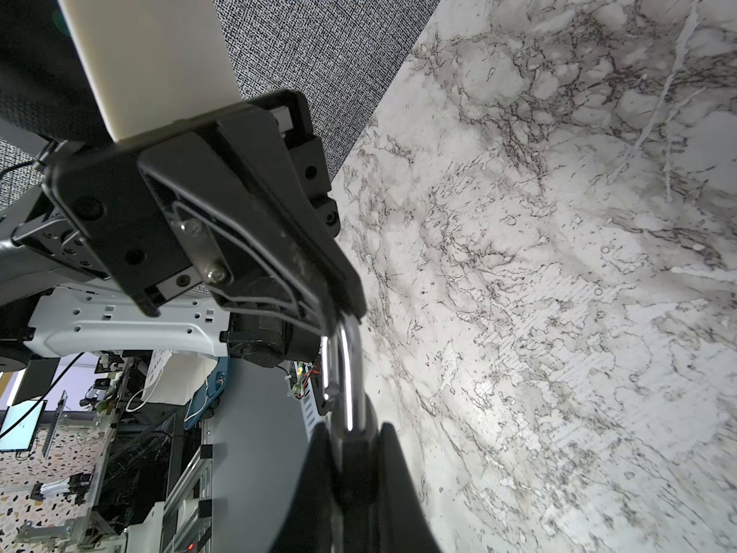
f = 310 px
Checking: how far is point (494, 307) from my camera right now?
Options: 71.8 cm | 112.1 cm | 29.5 cm | 46.0 cm
Answer: 29.5 cm
Check: point (515, 167) nearer than 20 cm to camera?
Options: No | Yes
Answer: No
I'm trying to figure out if point (520, 91) or point (19, 25) is closer to the camera. Which?
Options: point (520, 91) | point (19, 25)
Answer: point (19, 25)
Which is nearer in depth, point (482, 26) or point (383, 57)?
Options: point (383, 57) | point (482, 26)
Answer: point (482, 26)
Let me know the depth of point (186, 315).
Options: 36.3 cm | 70.3 cm
Answer: 36.3 cm
